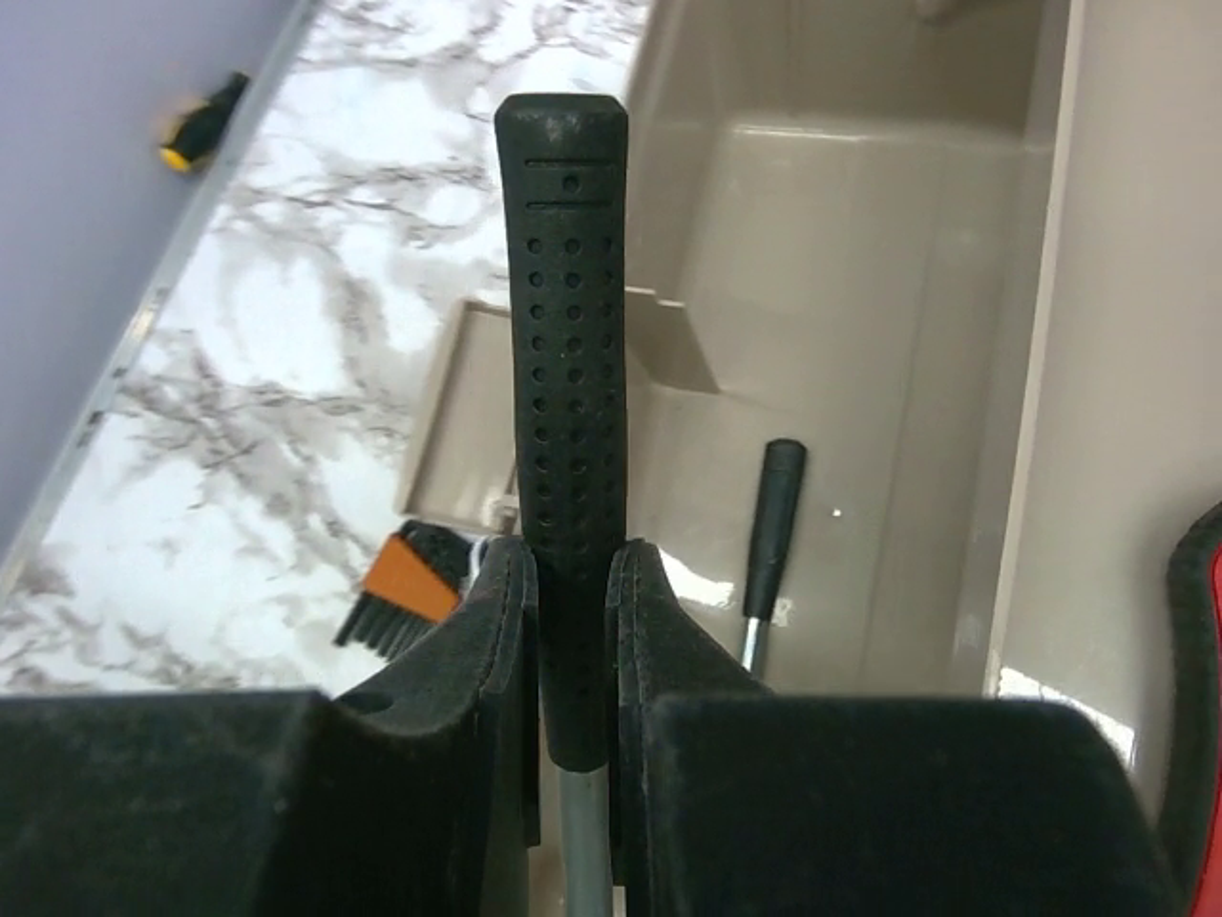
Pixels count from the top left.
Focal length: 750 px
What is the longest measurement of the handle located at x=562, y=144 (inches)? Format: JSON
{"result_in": 4.6}
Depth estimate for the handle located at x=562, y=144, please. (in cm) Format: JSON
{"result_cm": 11.0}
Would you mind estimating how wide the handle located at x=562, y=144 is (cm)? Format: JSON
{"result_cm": 1.9}
